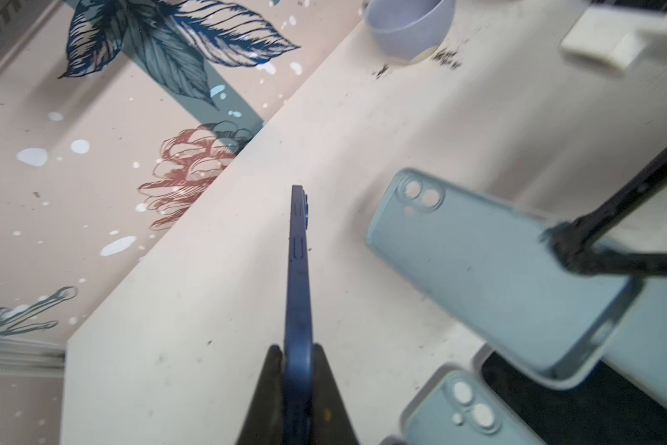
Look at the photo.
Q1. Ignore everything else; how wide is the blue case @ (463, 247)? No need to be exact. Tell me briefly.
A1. Measured across, the blue case @ (463, 247) comes to 0.07 m.

